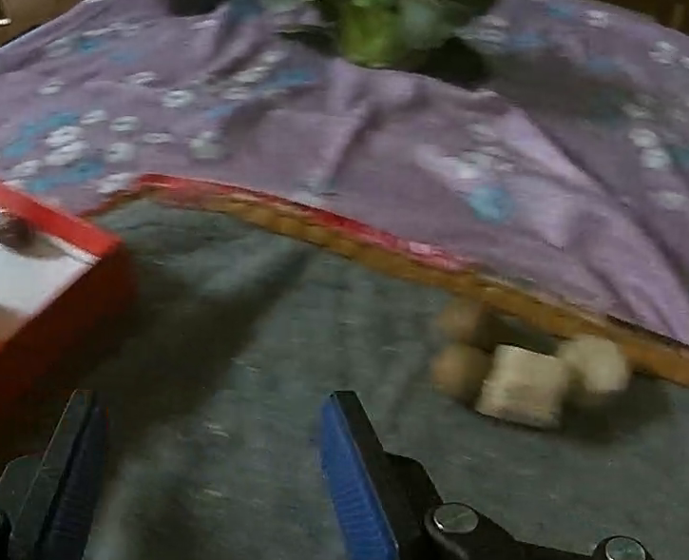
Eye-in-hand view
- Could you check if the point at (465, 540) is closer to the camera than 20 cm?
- Yes.
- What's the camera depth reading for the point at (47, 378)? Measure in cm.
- About 21.8 cm.
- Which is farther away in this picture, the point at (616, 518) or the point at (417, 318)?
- The point at (417, 318).
